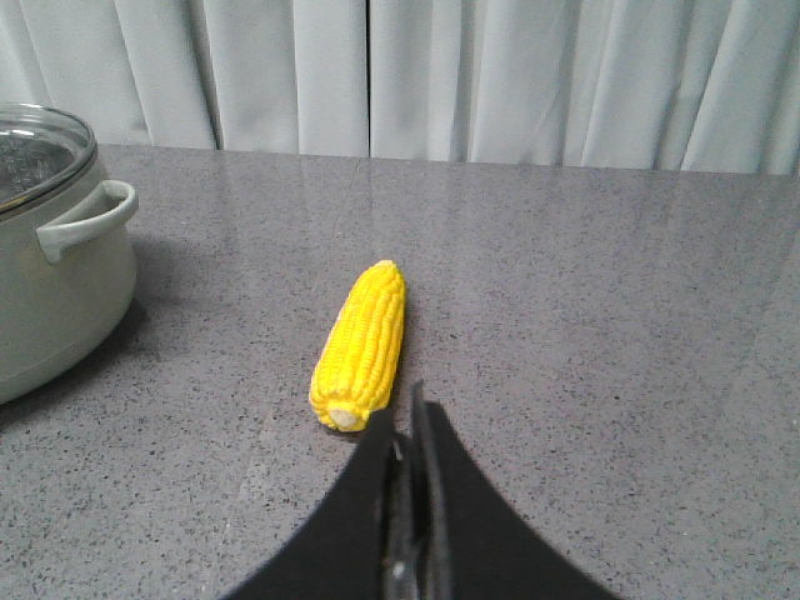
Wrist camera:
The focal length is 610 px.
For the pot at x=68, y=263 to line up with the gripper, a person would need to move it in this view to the right.
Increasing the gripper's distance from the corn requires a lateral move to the right.
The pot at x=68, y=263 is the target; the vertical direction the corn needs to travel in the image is up.
